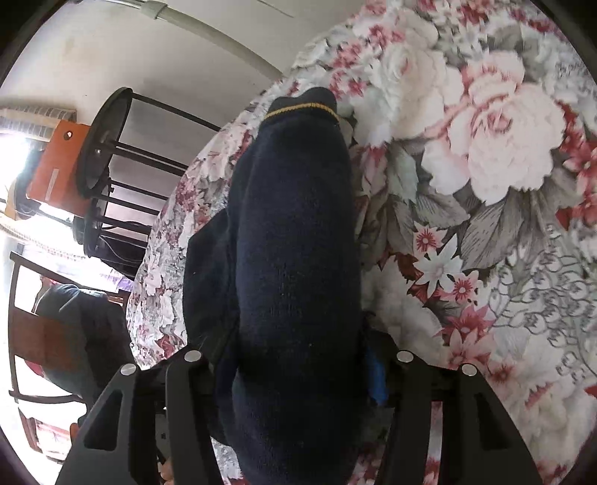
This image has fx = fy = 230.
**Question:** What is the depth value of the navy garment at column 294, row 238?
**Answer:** The image puts the navy garment at column 294, row 238 at a depth of 10.3 cm.

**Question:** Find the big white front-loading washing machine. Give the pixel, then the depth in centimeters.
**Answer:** I don't see any big white front-loading washing machine in this image.

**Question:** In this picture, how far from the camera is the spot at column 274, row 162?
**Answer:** The spot at column 274, row 162 lies at roughly 11.8 cm from the camera.

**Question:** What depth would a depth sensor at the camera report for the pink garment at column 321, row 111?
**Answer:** The camera can't see the pink garment from here.

